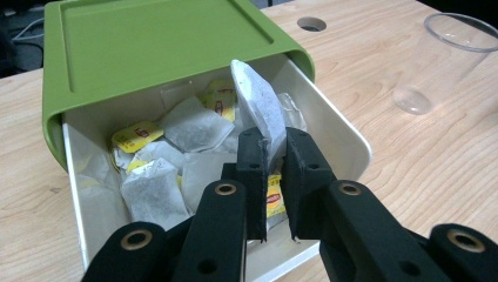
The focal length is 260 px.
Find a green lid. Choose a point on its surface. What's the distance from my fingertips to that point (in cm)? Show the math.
Where the fingertips would meet: pixel (270, 158), depth ≈ 11.4 cm
Green lid: pixel (127, 45), depth ≈ 15.8 cm
Ahead = object depth - fingertip depth = 15.8 - 11.4 = 4.4 cm
Right of the fingertips ≈ -8.5 cm
Down from the fingertips ≈ -6.7 cm
Total distance = sqrt(ahead^2 + right^2 + down^2) = sqrt(4.4^2 + (-8.5)^2 + (-6.7)^2) = 11.7 cm
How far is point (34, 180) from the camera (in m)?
0.235
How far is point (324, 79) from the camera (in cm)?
34.1
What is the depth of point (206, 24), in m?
0.175
